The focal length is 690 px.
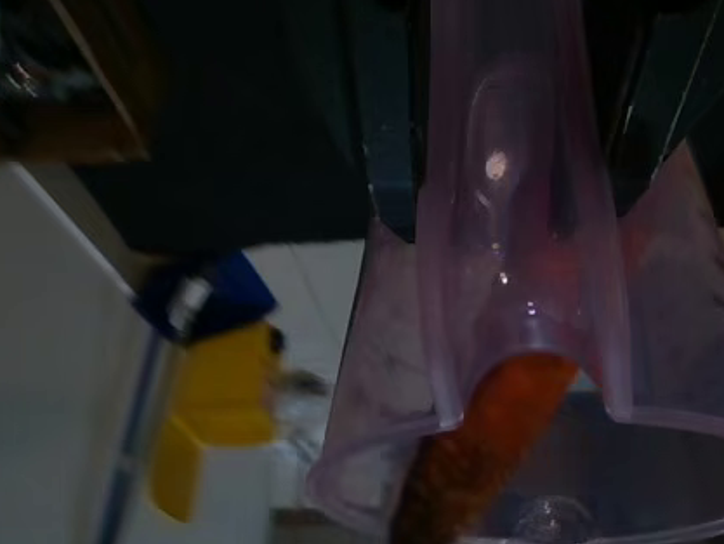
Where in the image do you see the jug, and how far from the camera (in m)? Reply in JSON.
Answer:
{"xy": [526, 258], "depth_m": 0.085}

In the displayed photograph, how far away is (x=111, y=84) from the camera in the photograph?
0.884 meters

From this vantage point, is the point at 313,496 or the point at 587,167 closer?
the point at 587,167

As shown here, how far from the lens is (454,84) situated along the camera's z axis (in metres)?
0.092

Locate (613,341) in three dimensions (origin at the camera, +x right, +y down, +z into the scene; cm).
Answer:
(2.9, 0.8, 7.7)

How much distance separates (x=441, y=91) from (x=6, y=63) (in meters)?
0.919

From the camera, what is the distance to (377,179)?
3.19 inches

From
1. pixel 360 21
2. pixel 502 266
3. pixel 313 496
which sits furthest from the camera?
pixel 313 496

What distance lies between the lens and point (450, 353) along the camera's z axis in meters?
0.085

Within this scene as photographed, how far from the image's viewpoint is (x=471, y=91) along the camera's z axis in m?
0.092

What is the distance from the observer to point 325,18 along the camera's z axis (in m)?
0.067

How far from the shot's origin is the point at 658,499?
12.2cm

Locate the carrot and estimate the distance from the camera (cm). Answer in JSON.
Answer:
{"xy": [464, 466], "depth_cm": 10.5}

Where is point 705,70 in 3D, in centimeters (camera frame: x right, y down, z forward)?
(3.4, -2.0, 6.6)

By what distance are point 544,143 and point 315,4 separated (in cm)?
3.5

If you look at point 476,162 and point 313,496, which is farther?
point 313,496

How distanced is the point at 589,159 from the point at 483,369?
0.096 ft

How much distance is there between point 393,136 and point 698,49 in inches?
1.25

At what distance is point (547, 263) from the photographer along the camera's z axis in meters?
0.084
